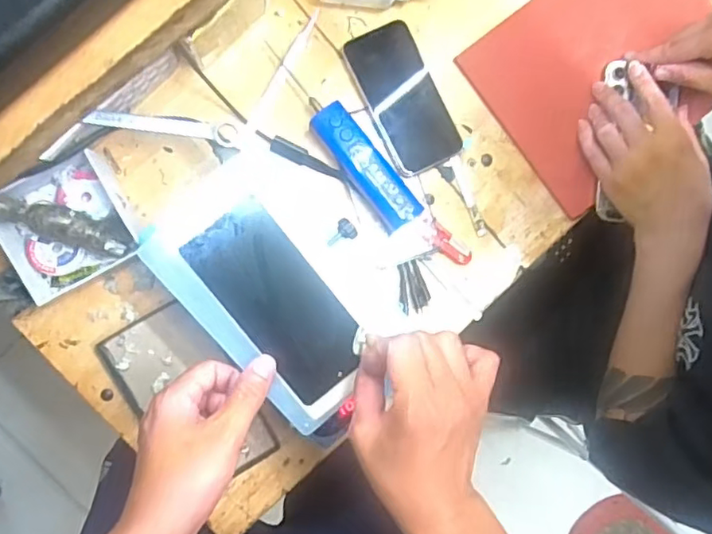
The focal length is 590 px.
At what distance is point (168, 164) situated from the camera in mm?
552

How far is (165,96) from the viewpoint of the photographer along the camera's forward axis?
1.809 feet

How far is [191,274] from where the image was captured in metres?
0.428

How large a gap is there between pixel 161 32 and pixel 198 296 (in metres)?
0.280

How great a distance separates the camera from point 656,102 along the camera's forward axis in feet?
1.804

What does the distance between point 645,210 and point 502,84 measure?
184 millimetres

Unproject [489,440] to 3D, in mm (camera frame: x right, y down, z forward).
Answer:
(308, 401, 1352)

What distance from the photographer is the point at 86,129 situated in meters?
0.483

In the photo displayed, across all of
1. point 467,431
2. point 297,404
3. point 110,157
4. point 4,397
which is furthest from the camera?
point 4,397

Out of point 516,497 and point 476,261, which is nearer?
point 476,261

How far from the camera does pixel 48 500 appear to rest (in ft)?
4.249

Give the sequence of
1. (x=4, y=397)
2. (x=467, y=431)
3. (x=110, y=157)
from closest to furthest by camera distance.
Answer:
1. (x=467, y=431)
2. (x=110, y=157)
3. (x=4, y=397)

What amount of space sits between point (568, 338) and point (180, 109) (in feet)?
1.791

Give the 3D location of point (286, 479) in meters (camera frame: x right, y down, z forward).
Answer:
(-0.068, 0.209, 0.576)

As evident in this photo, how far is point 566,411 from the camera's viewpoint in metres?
0.775

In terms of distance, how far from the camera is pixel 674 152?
1.744 feet

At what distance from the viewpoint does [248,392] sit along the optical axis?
40.1 centimetres

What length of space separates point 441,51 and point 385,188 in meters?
0.154

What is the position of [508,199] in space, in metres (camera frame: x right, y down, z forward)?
(0.154, -0.068, 0.590)

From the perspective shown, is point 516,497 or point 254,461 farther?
point 516,497

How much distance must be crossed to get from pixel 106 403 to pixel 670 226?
1.831 ft

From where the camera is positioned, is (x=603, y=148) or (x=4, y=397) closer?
(x=603, y=148)

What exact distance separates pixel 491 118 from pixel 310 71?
183 millimetres
